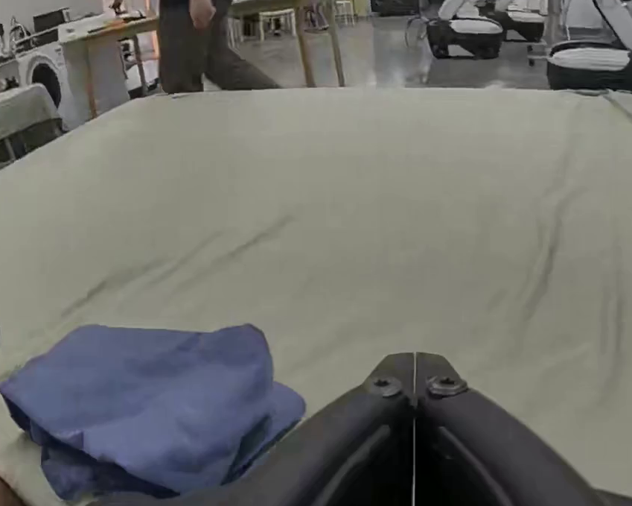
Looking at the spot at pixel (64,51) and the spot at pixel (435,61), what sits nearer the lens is the spot at pixel (64,51).
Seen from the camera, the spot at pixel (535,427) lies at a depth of 0.267 m.
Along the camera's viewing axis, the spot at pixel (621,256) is 0.382 m out.
